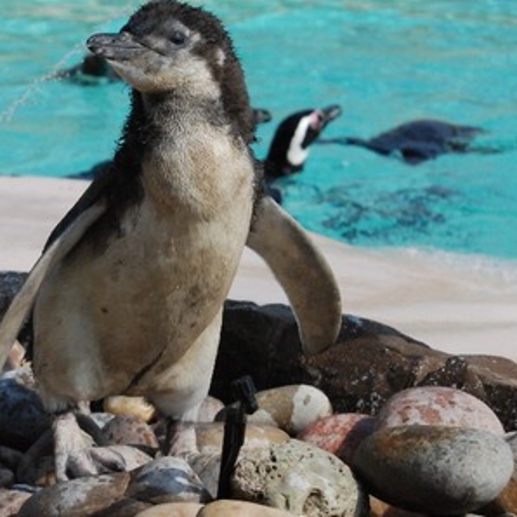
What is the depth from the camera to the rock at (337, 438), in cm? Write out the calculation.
Edge pixels: (299, 434), (350, 461)
Physical size across the view ≈ 13.1 cm
Apparent size = √((350 - 299)² + (461 - 434)²) = 58 px
Focal length ≈ 1510 px
Distance = focal length × physical size / apparent size = 1510 × 13.1 / 58 = 341.1 cm
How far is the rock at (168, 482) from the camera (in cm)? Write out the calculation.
Edge pixels: (126, 494), (208, 492)
Physical size across the view ≈ 15.3 cm
Apparent size = √((208 - 126)² + (494 - 492)²) = 82 px
Distance = focal length × physical size / apparent size = 1510 × 15.3 / 82 = 281.7 cm
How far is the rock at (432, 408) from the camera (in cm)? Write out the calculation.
Edge pixels: (375, 417), (503, 425)
Physical size across the view ≈ 28.9 cm
Apparent size = √((503 - 375)² + (425 - 417)²) = 128 px
Distance = focal length × physical size / apparent size = 1510 × 28.9 / 128 = 340.9 cm
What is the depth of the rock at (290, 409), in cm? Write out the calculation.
Edge pixels: (258, 409), (332, 409)
Physical size across the view ≈ 18.4 cm
Apparent size = 332 - 258 = 74 px
Distance = focal length × physical size / apparent size = 1510 × 18.4 / 74 = 375.5 cm
